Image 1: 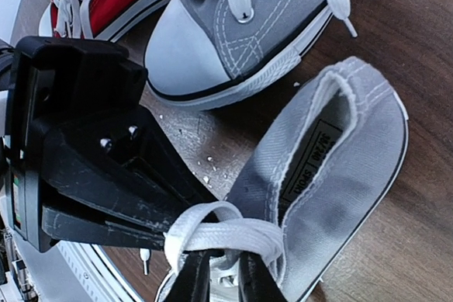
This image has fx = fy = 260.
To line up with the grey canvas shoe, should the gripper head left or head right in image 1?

right

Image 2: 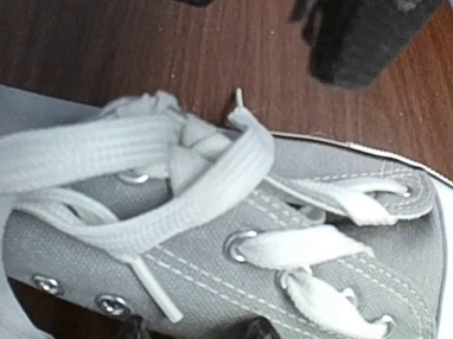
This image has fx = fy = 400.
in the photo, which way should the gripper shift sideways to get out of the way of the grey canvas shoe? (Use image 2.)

right

